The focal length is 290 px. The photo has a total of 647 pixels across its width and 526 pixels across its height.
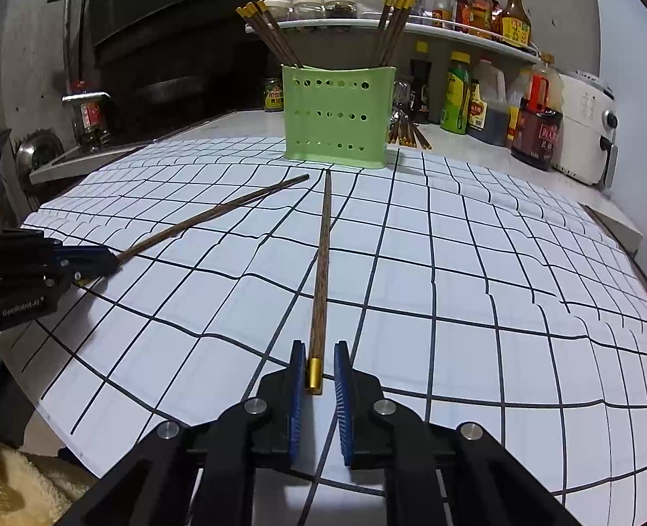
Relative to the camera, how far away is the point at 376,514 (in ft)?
0.24

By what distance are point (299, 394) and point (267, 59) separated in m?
0.98

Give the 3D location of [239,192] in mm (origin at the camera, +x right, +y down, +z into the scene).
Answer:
(-87, -75, 283)

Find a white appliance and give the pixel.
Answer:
[586, 127]

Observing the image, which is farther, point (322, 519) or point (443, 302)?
point (443, 302)

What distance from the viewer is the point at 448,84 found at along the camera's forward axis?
0.61m

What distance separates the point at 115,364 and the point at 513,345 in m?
0.22

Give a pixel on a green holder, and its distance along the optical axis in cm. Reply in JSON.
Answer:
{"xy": [337, 118], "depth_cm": 32.3}

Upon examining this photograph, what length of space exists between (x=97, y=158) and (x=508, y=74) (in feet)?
3.94

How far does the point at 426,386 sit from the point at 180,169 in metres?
0.39

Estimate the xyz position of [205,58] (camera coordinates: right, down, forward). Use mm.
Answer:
(-407, -735, 751)

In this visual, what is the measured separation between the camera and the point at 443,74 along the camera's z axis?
630mm

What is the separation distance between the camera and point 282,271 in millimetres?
181

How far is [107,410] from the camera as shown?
9.6 centimetres

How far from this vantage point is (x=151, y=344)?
0.430 ft

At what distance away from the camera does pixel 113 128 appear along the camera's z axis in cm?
84.2

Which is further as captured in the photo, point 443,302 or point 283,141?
point 283,141

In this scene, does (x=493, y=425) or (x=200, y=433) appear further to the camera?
(x=493, y=425)

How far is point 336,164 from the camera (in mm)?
358
